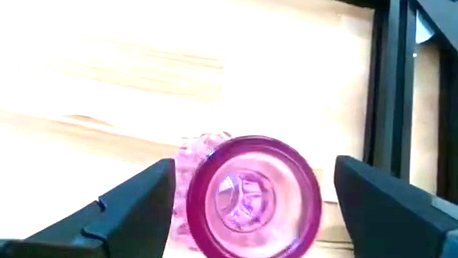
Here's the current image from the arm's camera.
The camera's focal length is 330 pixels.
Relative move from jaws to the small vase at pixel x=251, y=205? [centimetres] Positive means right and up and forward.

-0.3, -0.2, -1.6

